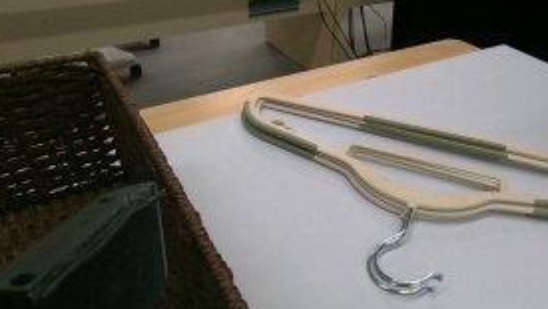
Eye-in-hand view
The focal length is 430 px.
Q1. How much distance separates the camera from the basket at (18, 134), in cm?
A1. 34 centimeters

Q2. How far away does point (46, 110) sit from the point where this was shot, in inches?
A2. 13 inches

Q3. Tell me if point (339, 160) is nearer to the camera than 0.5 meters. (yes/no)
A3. yes

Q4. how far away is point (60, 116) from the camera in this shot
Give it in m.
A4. 0.35 meters

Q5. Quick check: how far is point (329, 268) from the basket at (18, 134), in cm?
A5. 25 centimeters

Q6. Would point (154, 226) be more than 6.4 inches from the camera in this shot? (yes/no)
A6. no

